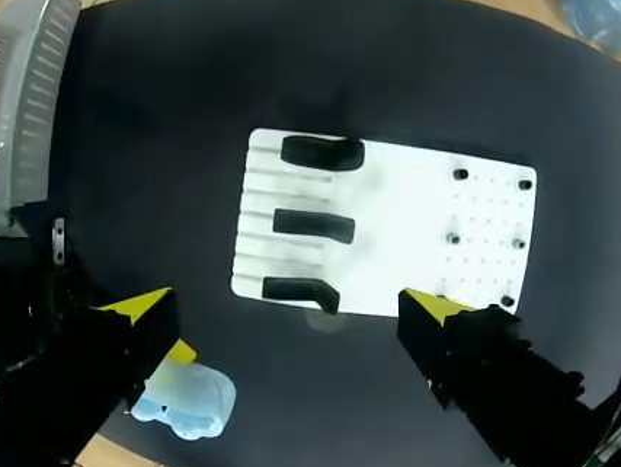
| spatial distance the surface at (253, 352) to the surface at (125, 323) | 10 inches. |
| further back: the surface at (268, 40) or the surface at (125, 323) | The surface at (268, 40). |
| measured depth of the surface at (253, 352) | 12 inches. |
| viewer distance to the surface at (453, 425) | 12 inches. |
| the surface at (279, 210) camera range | 10 inches. |
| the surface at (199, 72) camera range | 11 inches. |
